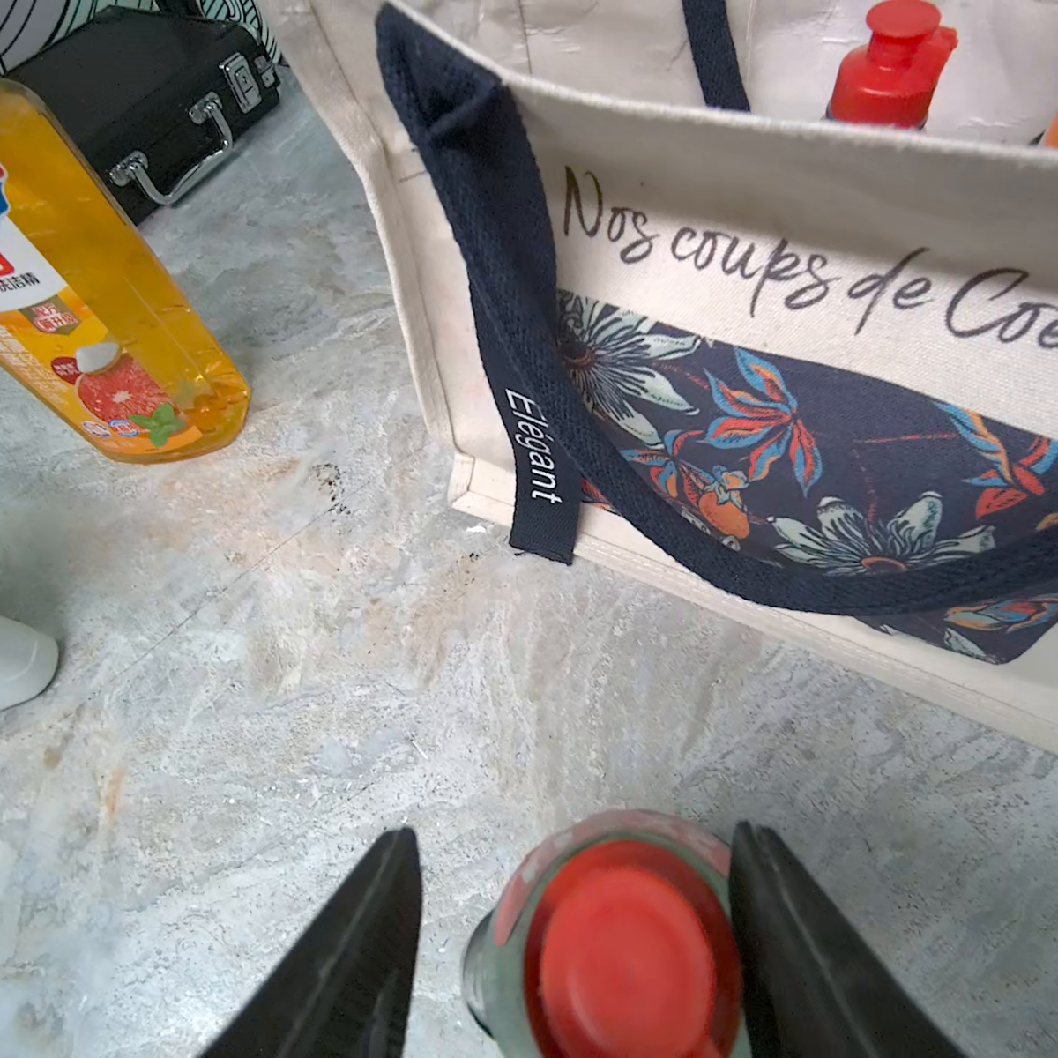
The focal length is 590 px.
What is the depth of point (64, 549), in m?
0.365
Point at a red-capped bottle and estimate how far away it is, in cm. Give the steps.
Position in the image: (891, 71)
Opposite edges: (855, 50), (936, 83)
Size in pixels = sqrt((936 - 855)**2 + (83 - 50)**2) = 87 px
Real size ~ 2.7 cm
Depth = focal length * real size / size in pixels = 590 * 2.7 / 87 = 18.3 cm
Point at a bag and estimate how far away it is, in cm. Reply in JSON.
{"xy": [962, 406], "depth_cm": 17.1}
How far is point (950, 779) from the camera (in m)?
0.271
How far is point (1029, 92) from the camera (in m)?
0.225
